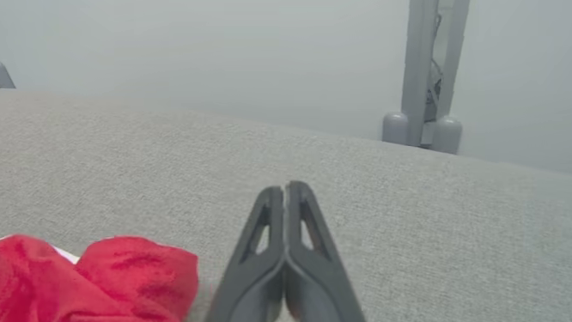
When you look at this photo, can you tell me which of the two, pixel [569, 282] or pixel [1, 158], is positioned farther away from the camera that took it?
Pixel [1, 158].

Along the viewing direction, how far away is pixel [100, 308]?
18.1 cm.

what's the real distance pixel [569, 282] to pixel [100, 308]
24.6 cm.

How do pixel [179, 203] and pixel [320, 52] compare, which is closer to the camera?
Pixel [179, 203].

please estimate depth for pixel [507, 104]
57.9 cm.

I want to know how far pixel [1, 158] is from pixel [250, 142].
23.3 cm.

